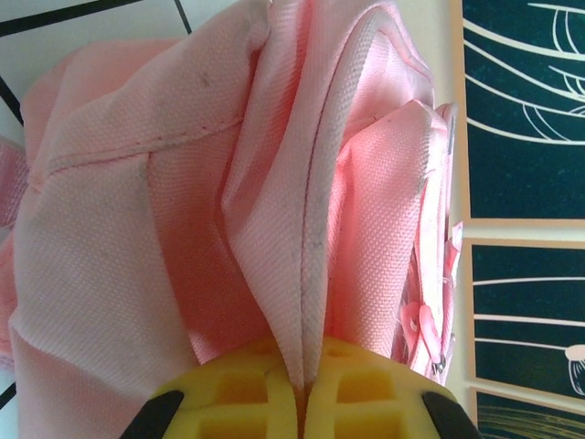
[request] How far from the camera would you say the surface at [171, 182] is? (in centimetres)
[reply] 8.0
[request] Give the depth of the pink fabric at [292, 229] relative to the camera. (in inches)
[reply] 2.7
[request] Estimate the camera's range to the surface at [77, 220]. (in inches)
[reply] 2.9
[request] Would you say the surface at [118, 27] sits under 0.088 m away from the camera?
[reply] No.
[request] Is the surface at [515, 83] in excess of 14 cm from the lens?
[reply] Yes.
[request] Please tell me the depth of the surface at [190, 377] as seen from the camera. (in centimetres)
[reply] 6.9
